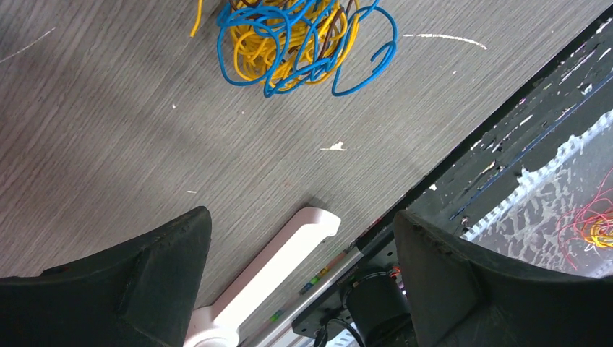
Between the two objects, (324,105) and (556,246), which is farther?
(556,246)

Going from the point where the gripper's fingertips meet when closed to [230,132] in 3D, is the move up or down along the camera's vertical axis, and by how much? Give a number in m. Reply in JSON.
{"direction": "up", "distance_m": 0.049}

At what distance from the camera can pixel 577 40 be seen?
27.6 centimetres

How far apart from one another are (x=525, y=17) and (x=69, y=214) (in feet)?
1.250

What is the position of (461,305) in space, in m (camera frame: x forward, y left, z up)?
(0.084, -0.042, -0.035)

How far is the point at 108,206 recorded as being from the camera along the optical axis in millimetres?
231

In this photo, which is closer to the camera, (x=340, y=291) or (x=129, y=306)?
(x=129, y=306)

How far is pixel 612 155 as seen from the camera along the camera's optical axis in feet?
1.228

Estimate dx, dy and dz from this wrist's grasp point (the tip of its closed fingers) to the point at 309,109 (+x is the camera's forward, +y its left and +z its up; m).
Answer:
(0.087, -0.004, 0.068)

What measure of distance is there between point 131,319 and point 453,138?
291 mm

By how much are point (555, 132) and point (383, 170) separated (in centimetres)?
19.8

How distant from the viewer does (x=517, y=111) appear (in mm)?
298

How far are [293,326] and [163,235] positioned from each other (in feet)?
1.033

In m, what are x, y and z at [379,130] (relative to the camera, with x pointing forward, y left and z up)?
(0.265, -0.062, 0.038)

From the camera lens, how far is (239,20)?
157 mm

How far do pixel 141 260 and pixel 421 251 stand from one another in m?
0.091

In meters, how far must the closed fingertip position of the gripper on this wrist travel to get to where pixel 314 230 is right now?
0.126

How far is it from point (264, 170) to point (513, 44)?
0.760 ft

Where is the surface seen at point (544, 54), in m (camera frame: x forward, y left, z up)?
(0.272, -0.210, 0.106)

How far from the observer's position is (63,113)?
19.0 centimetres

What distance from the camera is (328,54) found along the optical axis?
0.559 ft

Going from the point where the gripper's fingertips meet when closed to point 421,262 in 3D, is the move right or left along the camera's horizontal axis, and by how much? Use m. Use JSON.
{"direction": "right", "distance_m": 0.044}

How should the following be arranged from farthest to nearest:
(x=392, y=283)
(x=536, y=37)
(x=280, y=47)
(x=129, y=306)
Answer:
(x=392, y=283)
(x=536, y=37)
(x=280, y=47)
(x=129, y=306)

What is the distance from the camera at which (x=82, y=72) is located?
7.17 inches

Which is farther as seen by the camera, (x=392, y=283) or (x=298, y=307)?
(x=298, y=307)

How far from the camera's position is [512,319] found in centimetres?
6.3

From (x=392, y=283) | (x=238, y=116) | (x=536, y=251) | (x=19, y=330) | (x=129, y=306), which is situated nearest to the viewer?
(x=19, y=330)
